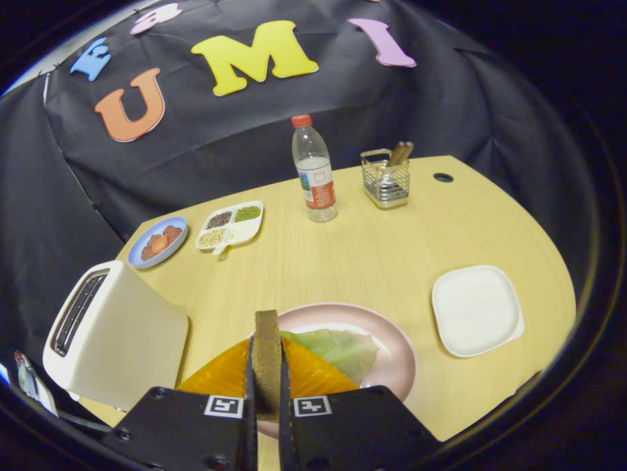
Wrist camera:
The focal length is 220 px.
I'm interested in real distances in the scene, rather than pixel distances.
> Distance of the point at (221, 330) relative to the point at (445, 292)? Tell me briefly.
Estimated: 12.8 inches.
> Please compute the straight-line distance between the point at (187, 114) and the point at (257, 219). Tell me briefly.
Somewhere around 21.2 inches.
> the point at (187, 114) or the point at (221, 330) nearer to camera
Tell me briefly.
Looks like the point at (221, 330).
